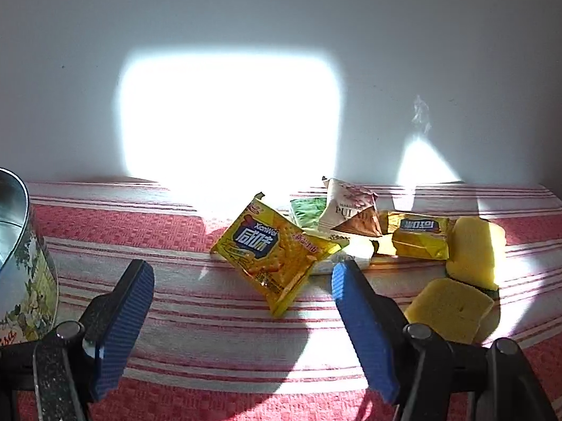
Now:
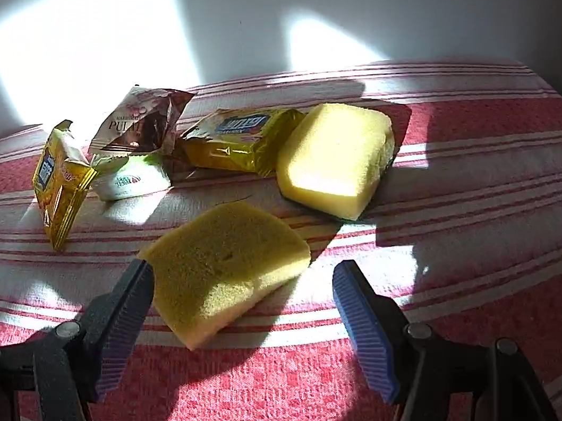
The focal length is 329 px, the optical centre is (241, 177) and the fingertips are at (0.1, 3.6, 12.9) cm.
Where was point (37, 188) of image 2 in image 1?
[237, 254]
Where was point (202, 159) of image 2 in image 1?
[399, 248]
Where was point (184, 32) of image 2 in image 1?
[337, 135]
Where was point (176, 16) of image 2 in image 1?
[332, 119]
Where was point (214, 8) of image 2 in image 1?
[360, 119]
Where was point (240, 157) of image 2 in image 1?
[434, 249]
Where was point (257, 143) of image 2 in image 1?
[445, 240]
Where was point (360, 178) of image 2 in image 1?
[499, 265]
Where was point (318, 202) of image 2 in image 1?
[476, 280]
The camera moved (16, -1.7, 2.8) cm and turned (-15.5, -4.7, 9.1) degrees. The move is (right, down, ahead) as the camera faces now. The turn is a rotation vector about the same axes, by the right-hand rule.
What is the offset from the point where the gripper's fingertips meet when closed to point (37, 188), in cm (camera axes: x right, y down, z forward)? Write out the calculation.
In image 1: (237, 254)
Lens distortion: too large to triangulate
Estimated depth ≈ 19.5 cm
Right of the camera ≈ -14.0 cm
Down from the camera ≈ 0.7 cm
From the fingertips = (right, down, depth) - fingertips = (-14.0, 0.7, 19.5) - (0.1, 3.6, 12.9) = (-14.1, -2.9, 6.6) cm
Between the fingers? no
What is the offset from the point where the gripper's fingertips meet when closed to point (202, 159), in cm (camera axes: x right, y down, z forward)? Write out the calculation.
In image 1: (399, 248)
Lens distortion: too large to triangulate
Estimated depth ≈ 19.3 cm
Right of the camera = (x - centre x) * depth / focal length = (202 - 241) * 19.3 / 329 = -2.3 cm
Down from the camera = (y - centre y) * depth / focal length = (159 - 177) * 19.3 / 329 = -1.1 cm
From the fingertips = (right, down, depth) - fingertips = (-2.3, -1.1, 19.3) - (0.1, 3.6, 12.9) = (-2.4, -4.7, 6.4) cm
Between the fingers? no
